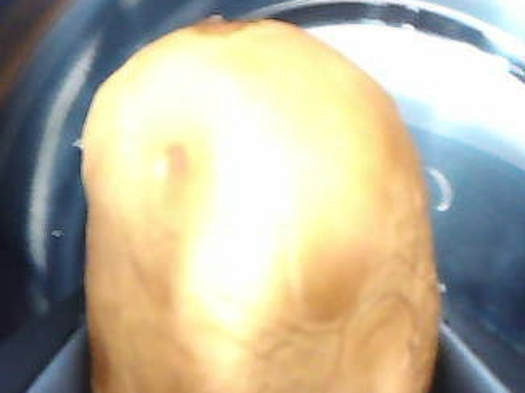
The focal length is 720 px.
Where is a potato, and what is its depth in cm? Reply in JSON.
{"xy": [258, 289], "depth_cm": 7.8}
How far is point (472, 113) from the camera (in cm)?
17.6
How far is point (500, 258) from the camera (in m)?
0.17
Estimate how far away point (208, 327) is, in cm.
7.8
